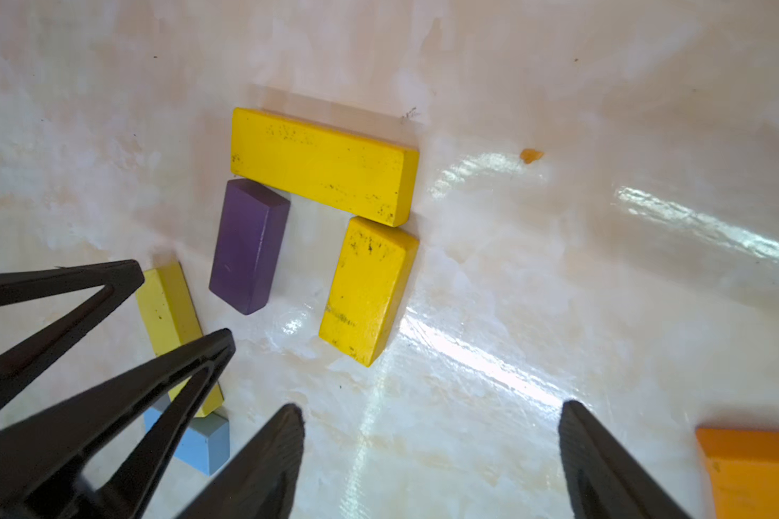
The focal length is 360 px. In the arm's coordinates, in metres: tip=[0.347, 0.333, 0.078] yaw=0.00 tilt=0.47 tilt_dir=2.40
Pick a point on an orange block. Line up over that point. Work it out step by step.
Orange block: at (764, 487)
Spot straight below the gripper: (480, 324)
Offset right in the picture ~ 0.098 m
Offset up in the picture ~ -0.031 m
Picture right, in the arm's axes = (cos(yaw), sin(yaw)) = (cos(0.00), sin(0.00)) = (1.000, 0.000)
Picture up, in the arm's axes = (-sin(yaw), cos(yaw)) = (0.000, 1.000)
Move = offset right * picture right + offset up * picture up = 0.098 * (1.000, 0.000) + (-0.031) * (0.000, 1.000) = (0.098, -0.031) m
Goal = tip + move = (0.347, 0.333) + (0.098, -0.031) = (0.445, 0.302) m
Distance to move = sqrt(0.098**2 + (-0.031)**2) = 0.103 m
Lined up before moving (within 0.02 m)? 0.103 >= 0.02, so no
